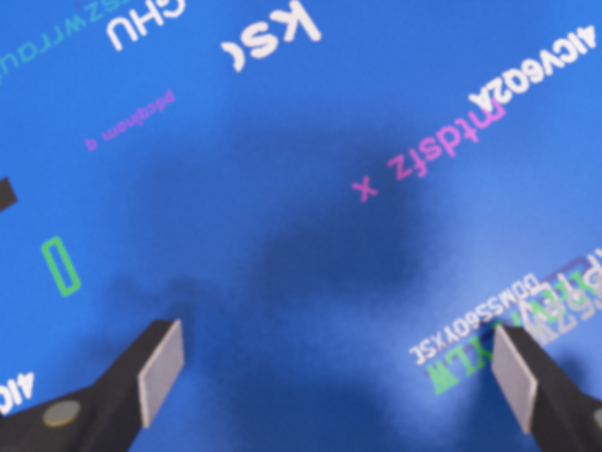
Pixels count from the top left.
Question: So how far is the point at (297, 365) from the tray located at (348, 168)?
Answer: About 2.0 inches.

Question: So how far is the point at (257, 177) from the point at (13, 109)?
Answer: About 2.9 inches.

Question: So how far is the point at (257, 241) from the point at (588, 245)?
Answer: About 3.2 inches.

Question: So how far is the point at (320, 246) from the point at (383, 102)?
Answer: About 1.6 inches.

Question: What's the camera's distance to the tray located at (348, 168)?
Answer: About 4.7 inches.

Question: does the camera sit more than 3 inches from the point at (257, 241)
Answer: yes

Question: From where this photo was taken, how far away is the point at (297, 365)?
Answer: Estimated at 4.5 inches.

